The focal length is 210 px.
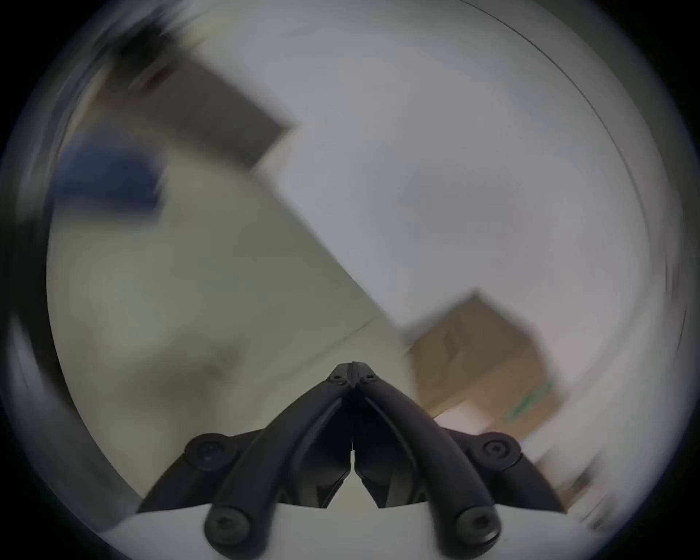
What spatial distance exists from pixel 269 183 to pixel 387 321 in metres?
1.100

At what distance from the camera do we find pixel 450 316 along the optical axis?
3.203 ft

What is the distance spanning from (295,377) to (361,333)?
0.407 m

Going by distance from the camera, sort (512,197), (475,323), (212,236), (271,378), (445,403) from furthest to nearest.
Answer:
(512,197), (475,323), (445,403), (212,236), (271,378)

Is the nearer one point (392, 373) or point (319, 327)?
point (319, 327)

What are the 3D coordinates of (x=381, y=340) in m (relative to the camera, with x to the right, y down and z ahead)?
(0.137, 0.258, 0.857)

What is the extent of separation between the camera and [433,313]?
1140mm

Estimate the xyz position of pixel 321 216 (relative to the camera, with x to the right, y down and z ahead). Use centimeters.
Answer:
(-16.6, -36.6, 114.7)

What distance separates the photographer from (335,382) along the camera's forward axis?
8.7 centimetres

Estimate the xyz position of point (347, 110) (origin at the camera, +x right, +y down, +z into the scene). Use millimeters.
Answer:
(-16, -1021, 970)

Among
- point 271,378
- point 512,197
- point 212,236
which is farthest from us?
point 512,197

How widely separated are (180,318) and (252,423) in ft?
0.739

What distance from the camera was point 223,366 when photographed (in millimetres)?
303

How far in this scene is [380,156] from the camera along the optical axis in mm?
1003

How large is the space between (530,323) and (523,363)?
784mm

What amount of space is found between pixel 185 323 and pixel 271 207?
2.878 feet

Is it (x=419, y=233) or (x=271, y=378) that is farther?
(x=419, y=233)

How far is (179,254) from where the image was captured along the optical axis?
37.3 cm

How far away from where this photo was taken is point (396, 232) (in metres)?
1.082

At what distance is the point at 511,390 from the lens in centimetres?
52.2

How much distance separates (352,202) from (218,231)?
74.1 centimetres

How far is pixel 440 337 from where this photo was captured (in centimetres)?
90.4
